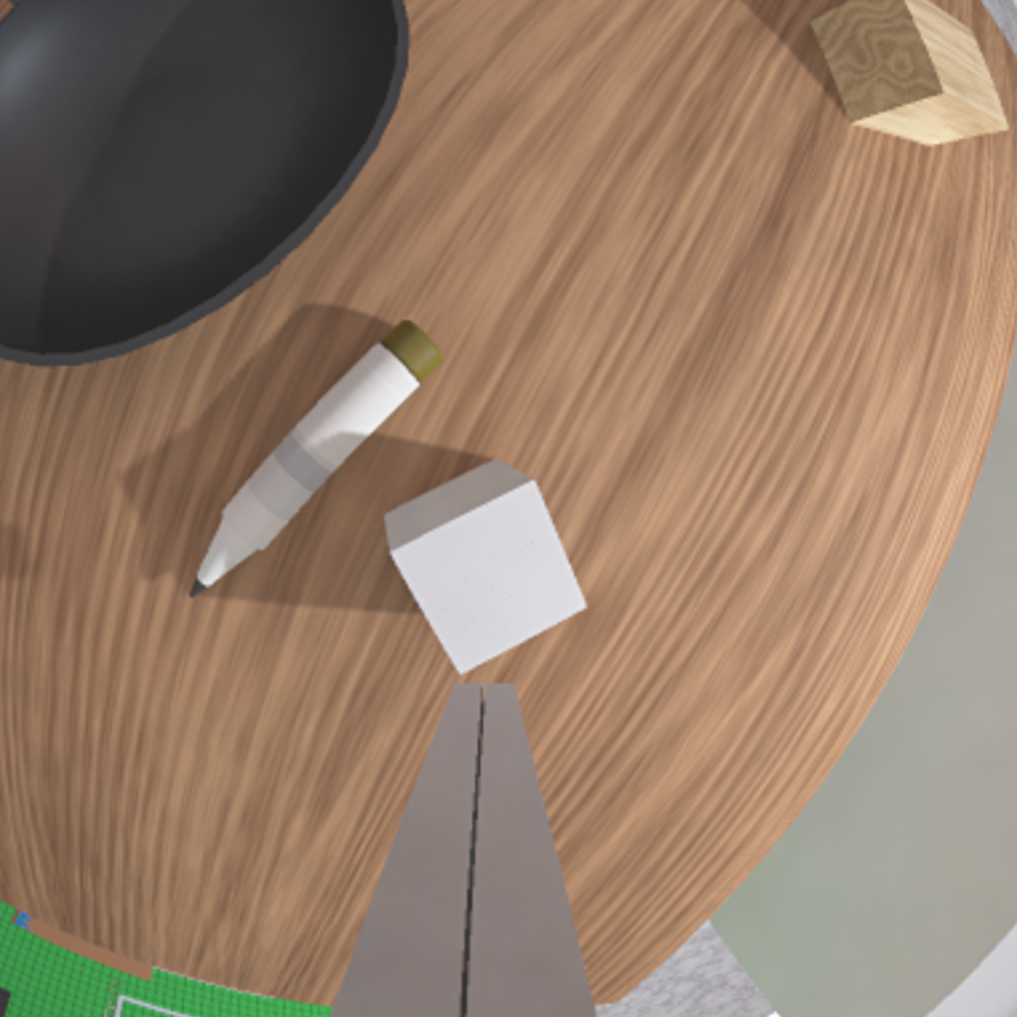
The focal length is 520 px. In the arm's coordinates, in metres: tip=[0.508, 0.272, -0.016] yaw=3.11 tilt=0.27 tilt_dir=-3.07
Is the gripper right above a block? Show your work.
Block: at (884, 89)
Going straight down, the gripper lands at: (465, 655)
Error right in the image ≈ 0.194 m
Error up in the image ≈ 0.232 m
Image right, in the arm's axes = (cos(yaw), sin(yaw)) = (cos(3.11), sin(3.11)) = (-1.000, 0.032)
Image up, in the arm's axes = (-sin(yaw), cos(yaw)) = (-0.032, -1.000)
Move = error right · image right + error up · image up = 0.194 · (-1.000, 0.032) + 0.232 · (-0.032, -1.000) = (-0.201, -0.226) m
Target = tip + move = (0.508, 0.272) + (-0.201, -0.226) = (0.307, 0.046) m
Length of the move = √((-0.201)² + (-0.226)²) = 0.302 m
Lined up (within 0.02 m)? 0.302 ≥ 0.02, so no
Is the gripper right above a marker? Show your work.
Marker: at (318, 447)
Going straight down, the gripper lands at: (465, 655)
Error right in the image ≈ -0.036 m
Error up in the image ≈ 0.055 m
Image right, in the arm's axes = (cos(yaw), sin(yaw)) = (cos(3.11), sin(3.11)) = (-1.000, 0.032)
Image up, in the arm's axes = (-sin(yaw), cos(yaw)) = (-0.032, -1.000)
Move = error right · image right + error up · image up = -0.036 · (-1.000, 0.032) + 0.055 · (-0.032, -1.000) = (0.034, -0.056) m
Target = tip + move = (0.508, 0.272) + (0.034, -0.056) = (0.542, 0.216) m
Length of the move = √(0.034² + (-0.056)²) = 0.066 m
Lined up (within 0.02 m)? 0.066 ≥ 0.02, so no
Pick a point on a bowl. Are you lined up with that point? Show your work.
Bowl: at (169, 140)
Going straight down, the gripper lands at: (465, 655)
Error right in the image ≈ -0.088 m
Error up in the image ≈ 0.157 m
Image right, in the arm's axes = (cos(yaw), sin(yaw)) = (cos(3.11), sin(3.11)) = (-1.000, 0.032)
Image up, in the arm's axes = (-sin(yaw), cos(yaw)) = (-0.032, -1.000)
Move = error right · image right + error up · image up = -0.088 · (-1.000, 0.032) + 0.157 · (-0.032, -1.000) = (0.083, -0.160) m
Target = tip + move = (0.508, 0.272) + (0.083, -0.160) = (0.591, 0.112) m
Length of the move = √(0.083² + (-0.160)²) = 0.180 m
Lined up (within 0.02 m)? 0.180 ≥ 0.02, so no
